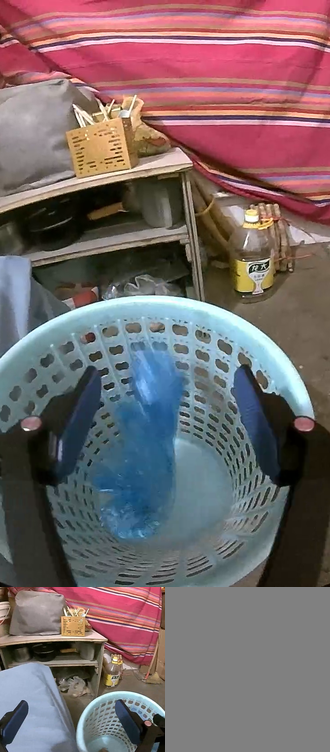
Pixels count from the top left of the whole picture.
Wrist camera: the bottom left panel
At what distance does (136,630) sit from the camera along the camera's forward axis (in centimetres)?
102.7

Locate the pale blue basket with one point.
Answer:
(88, 716)

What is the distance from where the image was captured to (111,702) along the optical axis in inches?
11.10

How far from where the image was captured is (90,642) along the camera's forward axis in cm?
72.5

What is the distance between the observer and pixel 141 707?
27.2 centimetres

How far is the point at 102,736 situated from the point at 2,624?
3.441 feet

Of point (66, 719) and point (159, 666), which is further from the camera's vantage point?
point (159, 666)

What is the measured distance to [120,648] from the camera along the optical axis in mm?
1121

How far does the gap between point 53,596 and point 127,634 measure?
2.718 feet

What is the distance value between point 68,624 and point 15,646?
1.486ft

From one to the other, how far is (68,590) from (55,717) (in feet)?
3.160

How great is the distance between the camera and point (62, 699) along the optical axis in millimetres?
331

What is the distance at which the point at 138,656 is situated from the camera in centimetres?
121.9

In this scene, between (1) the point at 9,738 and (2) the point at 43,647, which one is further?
(2) the point at 43,647

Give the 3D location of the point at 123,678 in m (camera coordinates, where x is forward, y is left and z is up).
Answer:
(1.269, -0.520, -0.106)

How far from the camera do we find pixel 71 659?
0.790m

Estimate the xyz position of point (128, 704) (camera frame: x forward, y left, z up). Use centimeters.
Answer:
(29.1, -14.4, -10.6)

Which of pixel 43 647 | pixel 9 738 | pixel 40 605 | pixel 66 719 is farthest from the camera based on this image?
pixel 43 647

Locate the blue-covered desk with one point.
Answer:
[29,699]
